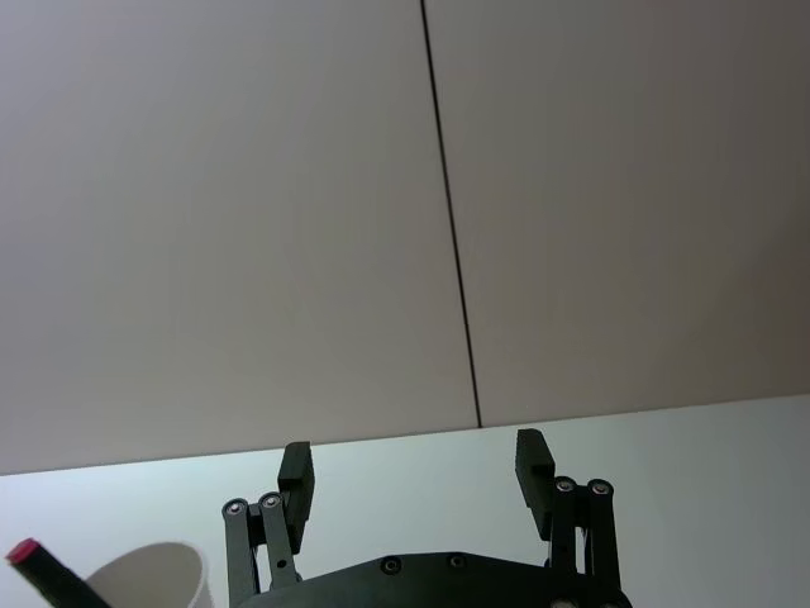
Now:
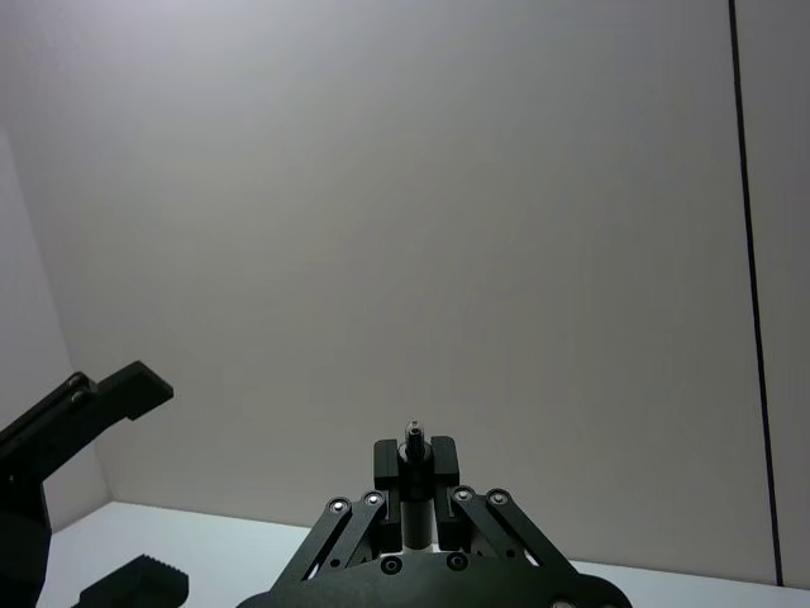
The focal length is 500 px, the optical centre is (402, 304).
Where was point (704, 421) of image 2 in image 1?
[420, 307]
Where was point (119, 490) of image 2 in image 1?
out of view
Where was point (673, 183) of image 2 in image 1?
[379, 93]
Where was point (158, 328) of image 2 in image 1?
out of view
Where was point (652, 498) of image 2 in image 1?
[387, 379]
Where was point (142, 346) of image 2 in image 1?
out of view
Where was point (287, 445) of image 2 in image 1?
[27, 387]
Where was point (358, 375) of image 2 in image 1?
[98, 301]
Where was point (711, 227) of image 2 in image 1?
[412, 135]
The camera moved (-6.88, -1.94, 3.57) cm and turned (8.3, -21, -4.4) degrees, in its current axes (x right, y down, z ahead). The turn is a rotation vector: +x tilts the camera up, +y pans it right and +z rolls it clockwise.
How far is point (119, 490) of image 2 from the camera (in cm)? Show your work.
Same point in image 1: out of view, so can't triangulate
Depth ≈ 86.0 cm
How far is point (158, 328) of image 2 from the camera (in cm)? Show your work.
Same point in image 1: out of view, so can't triangulate
Depth ≈ 73.2 cm
